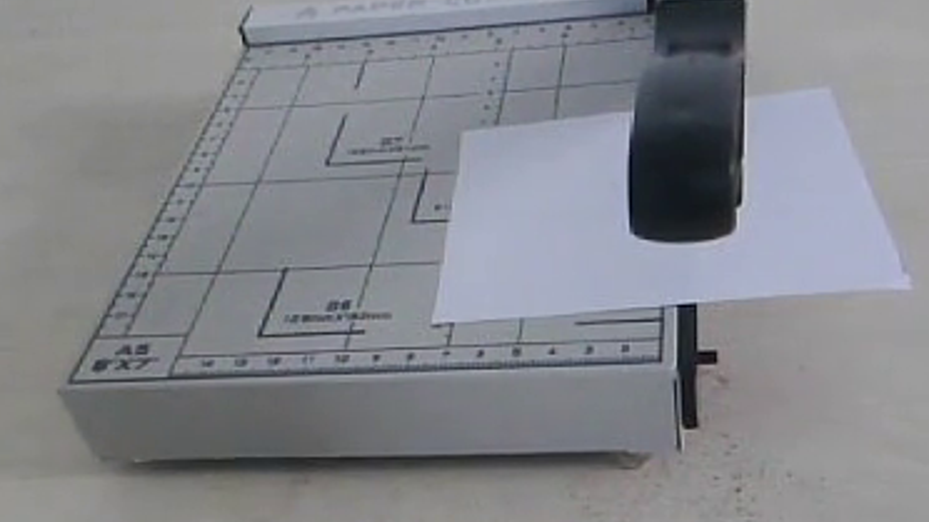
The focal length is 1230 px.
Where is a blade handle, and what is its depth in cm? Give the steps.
Position in the image: (688, 113)
Endpoints: (632, 113), (741, 116)
Span in the image = √((741 - 632)² + (116 - 113)²) = 109 px
Actual span ≈ 1.8 cm
Distance = focal length × actual span / span in the image = 1230 × 1.8 / 109 = 20.3 cm
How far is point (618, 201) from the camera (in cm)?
38.3
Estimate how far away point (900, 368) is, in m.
0.368
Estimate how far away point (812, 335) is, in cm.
38.4
